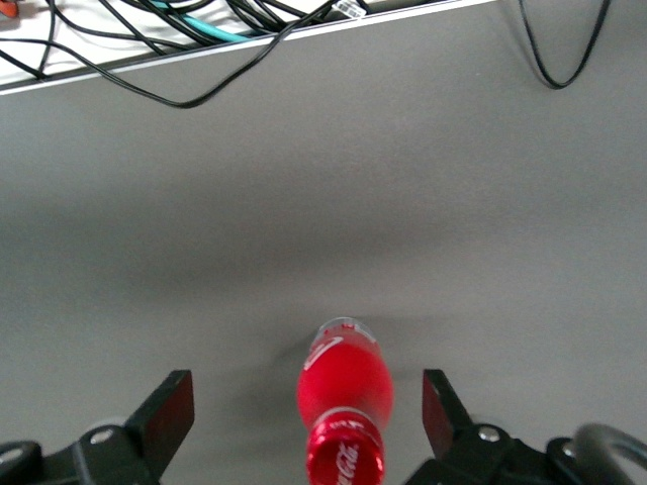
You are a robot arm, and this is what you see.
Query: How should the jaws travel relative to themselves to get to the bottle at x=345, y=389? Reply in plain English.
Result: Go 1.7 centimeters to the right, 0.9 centimeters down and 0.8 centimeters forward.
